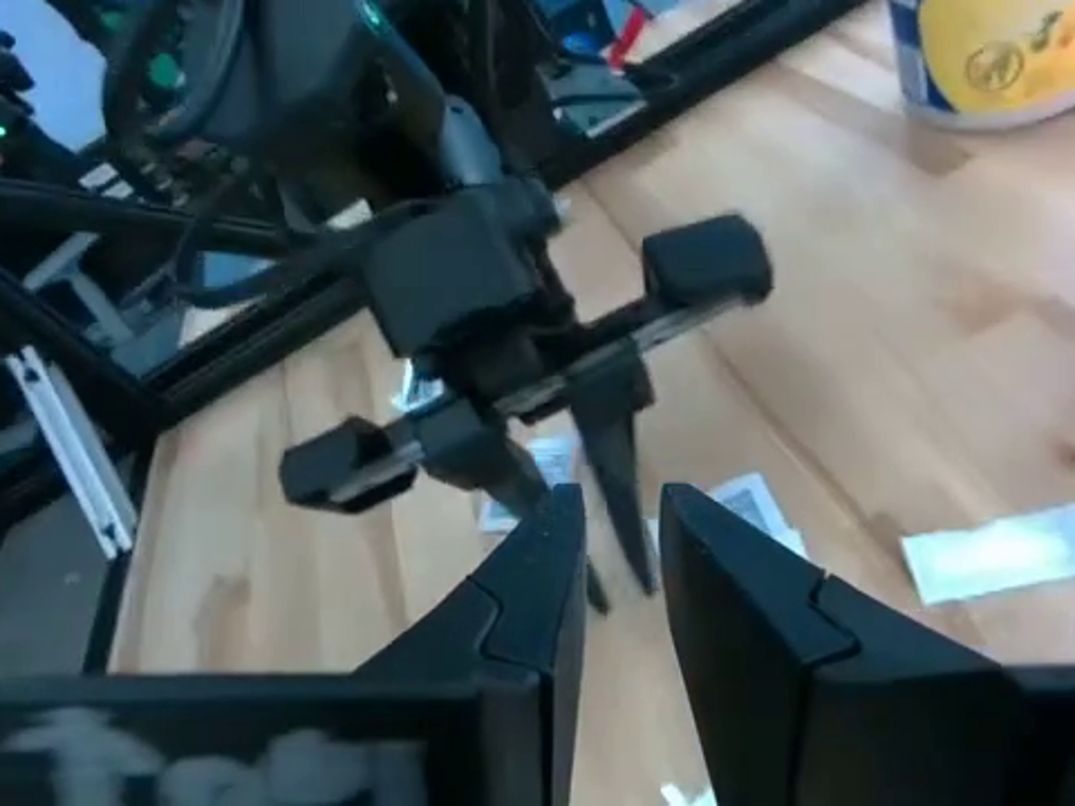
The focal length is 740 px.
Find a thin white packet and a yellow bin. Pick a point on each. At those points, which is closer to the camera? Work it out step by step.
Thin white packet: at (1055, 545), depth ≈ 23.3 cm
Yellow bin: at (1006, 59), depth ≈ 33.5 cm
Compare the depths: 23.3 < 33.5
Answer: thin white packet
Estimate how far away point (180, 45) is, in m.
0.218
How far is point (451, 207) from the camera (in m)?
0.202
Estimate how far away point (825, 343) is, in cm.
32.9
